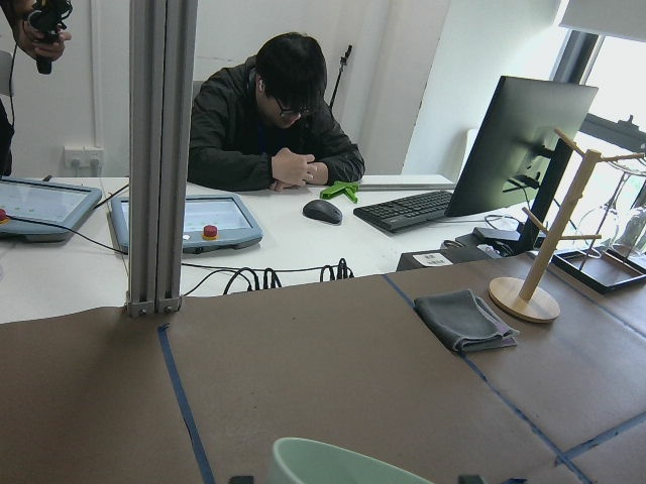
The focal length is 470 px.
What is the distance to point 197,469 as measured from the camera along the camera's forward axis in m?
0.452

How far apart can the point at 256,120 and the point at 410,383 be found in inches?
38.23

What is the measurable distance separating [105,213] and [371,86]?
6.019 ft

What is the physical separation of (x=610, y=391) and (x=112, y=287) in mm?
813

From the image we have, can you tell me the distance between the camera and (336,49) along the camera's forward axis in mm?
2698

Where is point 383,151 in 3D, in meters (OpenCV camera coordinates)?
(0.318, -0.498, 2.512)

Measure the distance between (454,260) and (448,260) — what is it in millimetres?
17

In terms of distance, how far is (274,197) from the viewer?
1.307 m

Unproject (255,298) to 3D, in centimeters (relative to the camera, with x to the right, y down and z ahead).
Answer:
(-10.2, 8.2, 70.9)

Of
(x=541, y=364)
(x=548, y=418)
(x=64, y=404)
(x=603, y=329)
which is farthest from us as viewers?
(x=603, y=329)

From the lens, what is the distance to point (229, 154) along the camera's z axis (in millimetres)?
1280

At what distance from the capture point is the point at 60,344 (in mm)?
554

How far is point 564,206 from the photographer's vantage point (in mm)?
748

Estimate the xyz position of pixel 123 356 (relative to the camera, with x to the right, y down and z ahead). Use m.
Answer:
(-0.238, 0.133, 0.558)

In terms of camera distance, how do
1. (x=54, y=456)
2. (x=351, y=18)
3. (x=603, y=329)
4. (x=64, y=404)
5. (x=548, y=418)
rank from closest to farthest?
(x=54, y=456)
(x=64, y=404)
(x=548, y=418)
(x=603, y=329)
(x=351, y=18)

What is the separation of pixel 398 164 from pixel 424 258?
4.975 feet

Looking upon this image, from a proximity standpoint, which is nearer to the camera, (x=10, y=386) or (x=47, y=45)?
(x=10, y=386)

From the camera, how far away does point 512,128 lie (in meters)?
1.017

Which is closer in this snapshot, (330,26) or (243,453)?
(243,453)

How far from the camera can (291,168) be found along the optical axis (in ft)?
4.350

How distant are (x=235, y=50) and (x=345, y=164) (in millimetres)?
1346

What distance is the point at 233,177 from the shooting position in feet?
4.197

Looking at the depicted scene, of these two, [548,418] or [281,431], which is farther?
[548,418]
